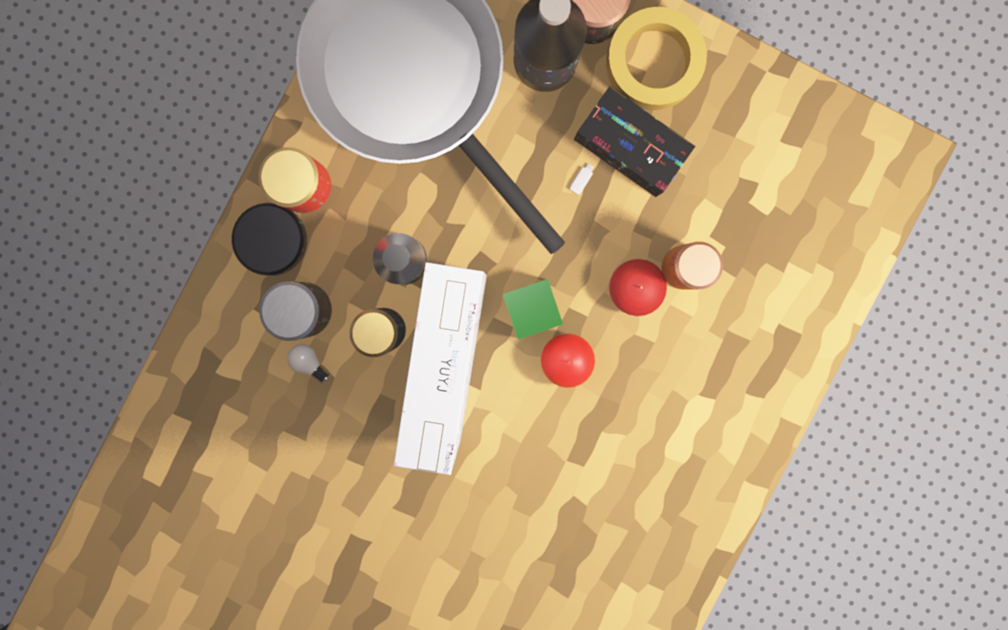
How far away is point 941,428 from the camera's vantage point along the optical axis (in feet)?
7.775

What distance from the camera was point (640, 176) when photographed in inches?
59.81

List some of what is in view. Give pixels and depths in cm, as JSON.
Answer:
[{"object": "can", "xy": [294, 310], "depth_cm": 147.7}]

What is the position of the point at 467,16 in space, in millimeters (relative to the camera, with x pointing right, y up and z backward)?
(-43, 353, -1583)

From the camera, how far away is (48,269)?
93.09 inches

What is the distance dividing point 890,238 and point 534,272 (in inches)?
16.80

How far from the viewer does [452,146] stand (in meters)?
1.551

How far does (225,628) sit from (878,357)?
50.77 inches

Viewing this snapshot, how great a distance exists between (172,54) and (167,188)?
0.236 meters

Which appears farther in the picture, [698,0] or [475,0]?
[698,0]

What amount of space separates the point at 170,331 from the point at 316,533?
0.976ft

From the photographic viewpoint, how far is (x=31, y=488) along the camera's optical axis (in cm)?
237.1

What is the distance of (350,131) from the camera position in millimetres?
1579

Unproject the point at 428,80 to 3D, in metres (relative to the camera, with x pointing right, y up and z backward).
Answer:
(-0.089, 0.278, -1.591)

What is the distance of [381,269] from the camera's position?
59.24 inches

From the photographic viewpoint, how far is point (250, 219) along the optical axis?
1562 mm

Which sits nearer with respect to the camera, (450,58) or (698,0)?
(450,58)

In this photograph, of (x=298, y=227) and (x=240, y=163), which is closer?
(x=298, y=227)
